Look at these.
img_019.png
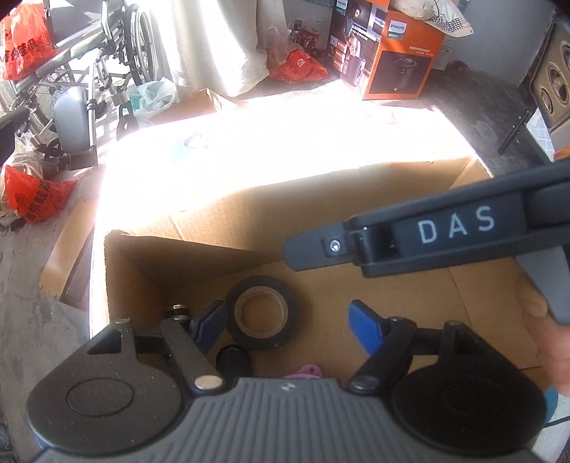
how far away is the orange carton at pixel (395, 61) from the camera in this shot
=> 1008 mm
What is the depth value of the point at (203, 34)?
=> 780 mm
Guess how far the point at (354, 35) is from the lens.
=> 1012 mm
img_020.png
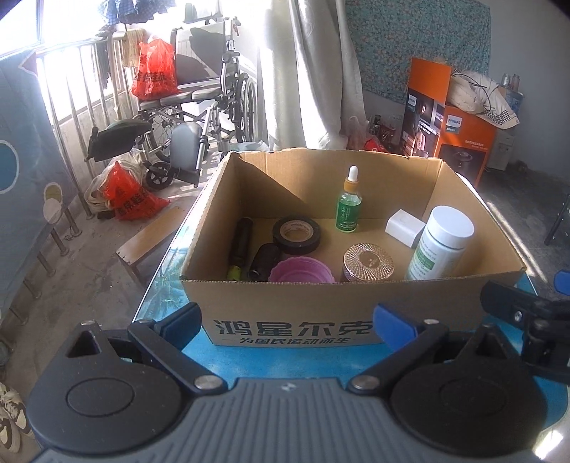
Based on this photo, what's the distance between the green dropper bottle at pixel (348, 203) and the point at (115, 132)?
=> 940 mm
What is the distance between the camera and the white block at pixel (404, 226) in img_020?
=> 360 mm
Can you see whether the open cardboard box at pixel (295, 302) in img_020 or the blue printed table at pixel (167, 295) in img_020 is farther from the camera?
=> The blue printed table
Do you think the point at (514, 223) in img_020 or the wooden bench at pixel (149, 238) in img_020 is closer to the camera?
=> The wooden bench at pixel (149, 238) in img_020
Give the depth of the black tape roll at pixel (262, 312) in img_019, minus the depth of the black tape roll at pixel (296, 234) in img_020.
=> -137 mm
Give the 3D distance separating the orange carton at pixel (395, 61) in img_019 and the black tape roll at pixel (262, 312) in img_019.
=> 1358 mm
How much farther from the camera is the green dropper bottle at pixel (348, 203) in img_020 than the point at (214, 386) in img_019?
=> 302 mm
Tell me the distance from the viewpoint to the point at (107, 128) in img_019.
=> 1029 mm
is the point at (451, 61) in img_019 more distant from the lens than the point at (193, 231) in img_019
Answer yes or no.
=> Yes
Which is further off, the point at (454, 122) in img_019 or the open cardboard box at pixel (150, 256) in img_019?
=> The point at (454, 122) in img_019
